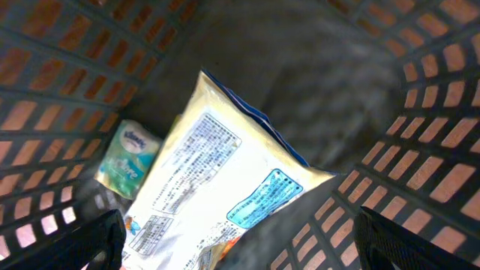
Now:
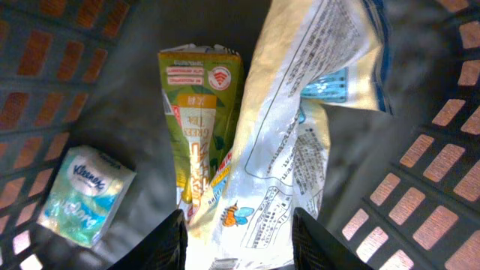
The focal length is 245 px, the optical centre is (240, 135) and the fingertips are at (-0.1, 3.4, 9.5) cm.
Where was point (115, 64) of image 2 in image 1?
[157, 71]
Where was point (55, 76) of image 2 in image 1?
[124, 70]
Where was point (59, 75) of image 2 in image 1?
[126, 70]
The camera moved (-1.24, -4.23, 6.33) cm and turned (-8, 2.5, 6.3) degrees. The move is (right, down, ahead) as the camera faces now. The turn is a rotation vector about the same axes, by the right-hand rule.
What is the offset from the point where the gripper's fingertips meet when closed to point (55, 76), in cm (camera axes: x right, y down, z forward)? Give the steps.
In image 1: (124, 70)
Lens distortion: small
With the camera's turn undone = (124, 70) rotated by (8, -2.5, -6.3) degrees = (96, 45)
Shift in x = 96 - 55 = 41 px
Pixels from centre = 96 - 240 = -144 px
Depth = (focal length * move right - pixels from centre * move ahead) / shift = (245 * (-1.24) - (-144) * 6.33) / 41 = (-303.8 - (-911.52)) / 41 = 607.72 / 41 = 14.8 cm
Right of the camera ~ -11.4 cm
Down from the camera ~ -3.6 cm
Offset = (right, down, depth) - fingertips = (-11.4, -3.6, 14.8) - (-0.1, 3.4, 9.5) = (-11.3, -7.0, 5.3) cm
If I closed now, would that point be between the fingertips? no
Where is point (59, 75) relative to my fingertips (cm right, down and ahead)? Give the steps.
In image 1: (126, 70)
Lens distortion: small
With the camera's turn undone = (126, 70) rotated by (8, -2.5, -6.3) degrees = (98, 45)
Shift in x = 98 - 59 = 39 px
Pixels from centre = 98 - 240 = -142 px
Depth = (focal length * move right - pixels from centre * move ahead) / shift = (245 * (-1.24) - (-142) * 6.33) / 39 = (-303.8 - (-898.86)) / 39 = 595.06 / 39 = 15.3 cm
Right of the camera ~ -11.5 cm
Down from the camera ~ -3.8 cm
Offset = (right, down, depth) - fingertips = (-11.5, -3.8, 15.3) - (-0.1, 3.4, 9.5) = (-11.4, -7.2, 5.8) cm
If I closed now, would that point be between the fingertips? no
